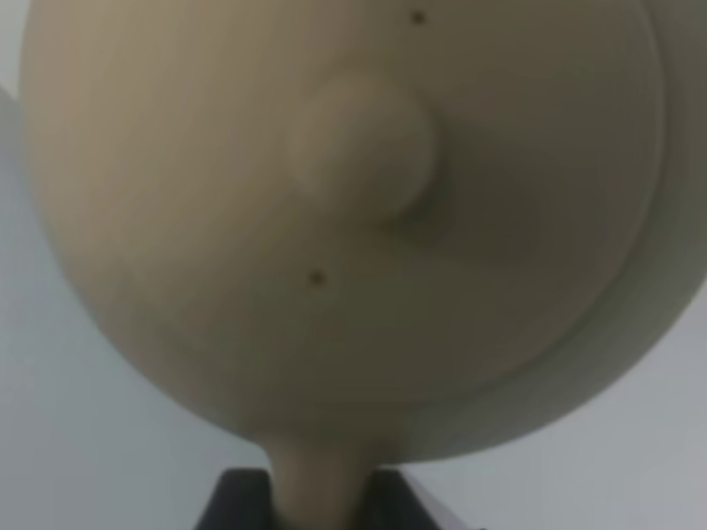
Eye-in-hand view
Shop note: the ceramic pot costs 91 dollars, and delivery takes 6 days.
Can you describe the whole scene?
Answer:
A round, beige-brown object with a raised knob and two small dark spots fills most of the view. A narrow part extends from it towards dark gripper fingers at the bottom edge. The background is plain pale grey, and the picture is a little blurry.
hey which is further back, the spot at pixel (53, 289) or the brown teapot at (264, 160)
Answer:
The spot at pixel (53, 289).
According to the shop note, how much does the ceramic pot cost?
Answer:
The ceramic pot costs 91 dollars.
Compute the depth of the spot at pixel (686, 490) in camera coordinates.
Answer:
Around 28.5 cm.
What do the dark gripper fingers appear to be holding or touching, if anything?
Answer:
They appear to be around the narrow part sticking out from a round beige object.
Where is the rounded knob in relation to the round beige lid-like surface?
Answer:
On top of it, near the middle
